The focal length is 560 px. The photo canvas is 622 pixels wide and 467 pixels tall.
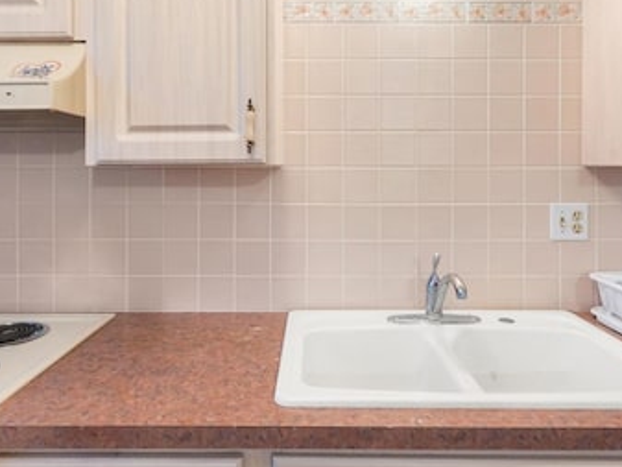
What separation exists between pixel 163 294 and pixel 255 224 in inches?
13.1

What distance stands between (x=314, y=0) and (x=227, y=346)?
967mm

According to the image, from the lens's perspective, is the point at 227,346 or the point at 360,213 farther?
the point at 360,213

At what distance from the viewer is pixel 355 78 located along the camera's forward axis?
62.0 inches

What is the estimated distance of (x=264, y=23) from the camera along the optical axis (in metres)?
1.26

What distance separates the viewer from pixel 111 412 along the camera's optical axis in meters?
1.02

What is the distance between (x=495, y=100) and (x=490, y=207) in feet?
1.02

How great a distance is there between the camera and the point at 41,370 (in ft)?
3.99

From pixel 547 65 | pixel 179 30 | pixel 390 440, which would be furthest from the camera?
pixel 547 65

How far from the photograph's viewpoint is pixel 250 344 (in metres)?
1.38

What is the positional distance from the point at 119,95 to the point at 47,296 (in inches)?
27.4

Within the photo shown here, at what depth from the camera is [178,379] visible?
1169 millimetres

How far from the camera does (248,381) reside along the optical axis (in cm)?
115

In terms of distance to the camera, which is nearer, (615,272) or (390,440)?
(390,440)

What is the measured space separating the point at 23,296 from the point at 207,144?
789 mm

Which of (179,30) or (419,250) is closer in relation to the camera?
(179,30)

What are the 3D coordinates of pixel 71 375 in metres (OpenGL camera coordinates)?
(-0.48, -0.28, -1.20)

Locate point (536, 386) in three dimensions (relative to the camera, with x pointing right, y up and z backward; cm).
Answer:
(57, -38, -143)

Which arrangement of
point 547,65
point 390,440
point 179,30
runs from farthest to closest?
point 547,65 → point 179,30 → point 390,440

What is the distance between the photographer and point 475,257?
162 cm

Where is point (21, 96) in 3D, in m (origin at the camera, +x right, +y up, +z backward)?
(-0.60, 0.29, -1.17)

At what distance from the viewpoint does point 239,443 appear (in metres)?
0.97

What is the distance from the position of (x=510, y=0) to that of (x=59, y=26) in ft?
3.93
